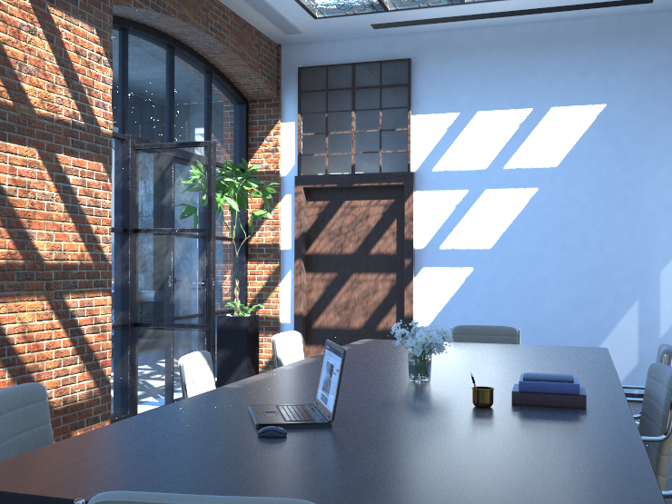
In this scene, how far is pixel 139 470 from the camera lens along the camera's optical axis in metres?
2.23

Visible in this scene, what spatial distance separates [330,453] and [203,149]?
484 centimetres

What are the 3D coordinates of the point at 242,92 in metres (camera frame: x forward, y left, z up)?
(9.39, 1.10, 1.87)

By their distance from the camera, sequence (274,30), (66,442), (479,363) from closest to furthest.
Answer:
(66,442) → (479,363) → (274,30)

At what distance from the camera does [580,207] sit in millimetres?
8559

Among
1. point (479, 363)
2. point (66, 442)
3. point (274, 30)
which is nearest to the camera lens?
point (66, 442)

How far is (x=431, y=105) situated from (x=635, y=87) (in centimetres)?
209

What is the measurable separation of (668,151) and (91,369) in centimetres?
605

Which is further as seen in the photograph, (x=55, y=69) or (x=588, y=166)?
(x=588, y=166)

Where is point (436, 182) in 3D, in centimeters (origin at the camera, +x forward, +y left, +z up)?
(899, -111, 77)

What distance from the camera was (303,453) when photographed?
8.08 feet

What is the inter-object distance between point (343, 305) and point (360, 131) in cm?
201

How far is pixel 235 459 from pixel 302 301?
697 centimetres

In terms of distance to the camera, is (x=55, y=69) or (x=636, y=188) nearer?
(x=55, y=69)

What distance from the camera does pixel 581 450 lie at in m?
2.55

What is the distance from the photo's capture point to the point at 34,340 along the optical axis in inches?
201

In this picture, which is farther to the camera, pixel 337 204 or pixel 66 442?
pixel 337 204

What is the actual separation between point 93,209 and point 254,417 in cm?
332

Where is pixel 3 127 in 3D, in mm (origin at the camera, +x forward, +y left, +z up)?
(4844, 2034, 761)

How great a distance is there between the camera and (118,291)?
697 centimetres

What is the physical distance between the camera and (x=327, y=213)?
370 inches

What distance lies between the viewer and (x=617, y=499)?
202cm

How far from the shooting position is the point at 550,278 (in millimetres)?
8632
